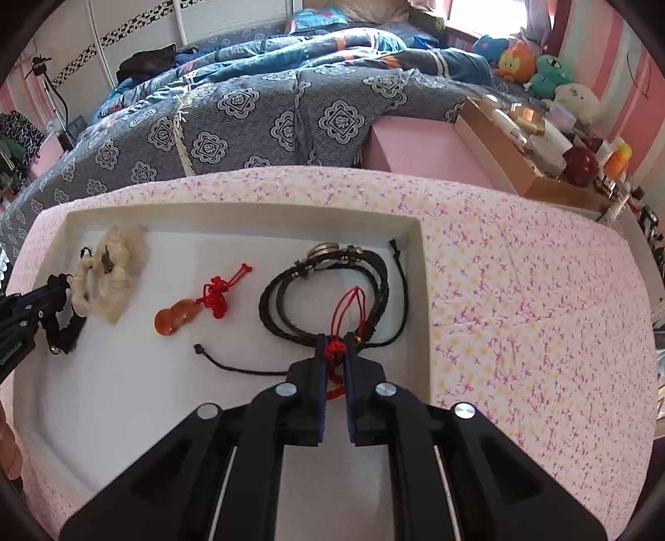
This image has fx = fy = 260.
Checking pixel (181, 224) against pixel (375, 149), the one with less depth is pixel (181, 224).
From pixel (334, 112) to pixel (277, 239) it is 35.8 cm.
The distance from the camera to pixel (277, 239) is 16.4 cm.
Pixel (479, 153) has a depth from the camera of 35.7 cm.
Taking depth into account, pixel (339, 304) and pixel (479, 153) are 39.6 cm apart.
Looking through the camera, pixel (339, 304) is about 14.6 cm away.
The camera sees pixel (498, 355) at a depth of 13.3 cm.
